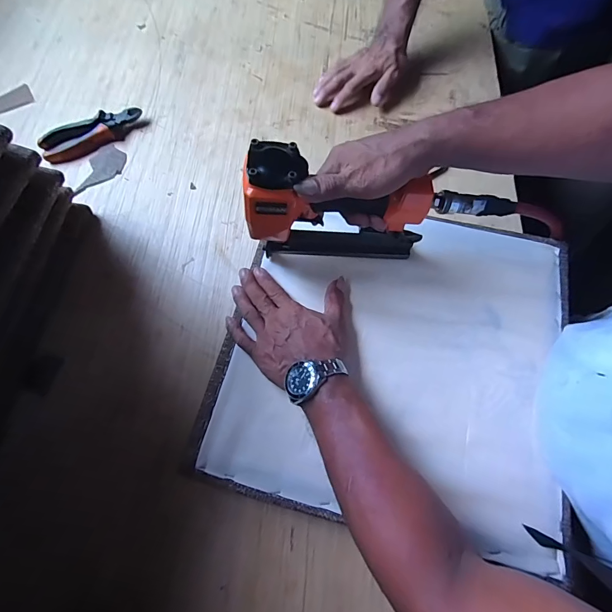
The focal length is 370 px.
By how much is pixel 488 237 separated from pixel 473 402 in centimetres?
22.7

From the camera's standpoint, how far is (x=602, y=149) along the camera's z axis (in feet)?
0.995

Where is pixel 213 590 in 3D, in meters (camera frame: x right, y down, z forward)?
(-0.098, 0.301, 0.389)

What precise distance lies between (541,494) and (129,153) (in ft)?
2.434

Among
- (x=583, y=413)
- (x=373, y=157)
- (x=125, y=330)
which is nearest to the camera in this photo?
(x=583, y=413)

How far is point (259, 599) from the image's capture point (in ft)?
1.276

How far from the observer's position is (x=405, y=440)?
40.8 centimetres

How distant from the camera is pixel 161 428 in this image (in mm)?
463

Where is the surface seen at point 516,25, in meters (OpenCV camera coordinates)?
(0.394, -0.525, 0.688)

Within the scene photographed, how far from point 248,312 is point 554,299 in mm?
389

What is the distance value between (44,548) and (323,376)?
34.0cm

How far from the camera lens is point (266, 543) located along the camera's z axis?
1.349 feet

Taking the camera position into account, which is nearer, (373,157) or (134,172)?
(373,157)

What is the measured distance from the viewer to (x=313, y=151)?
0.617 metres

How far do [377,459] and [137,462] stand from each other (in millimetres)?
294

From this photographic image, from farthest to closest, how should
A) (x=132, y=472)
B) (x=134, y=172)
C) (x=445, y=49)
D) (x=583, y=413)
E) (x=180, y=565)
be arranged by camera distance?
(x=445, y=49) → (x=134, y=172) → (x=132, y=472) → (x=180, y=565) → (x=583, y=413)

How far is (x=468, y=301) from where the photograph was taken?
47.2cm

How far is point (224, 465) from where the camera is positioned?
405 mm

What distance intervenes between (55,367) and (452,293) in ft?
1.711

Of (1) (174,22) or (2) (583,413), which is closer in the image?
(2) (583,413)

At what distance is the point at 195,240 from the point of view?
55.4 cm

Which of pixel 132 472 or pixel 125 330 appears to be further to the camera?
pixel 125 330

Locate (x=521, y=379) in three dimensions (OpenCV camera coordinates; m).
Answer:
(0.254, 0.087, 0.432)
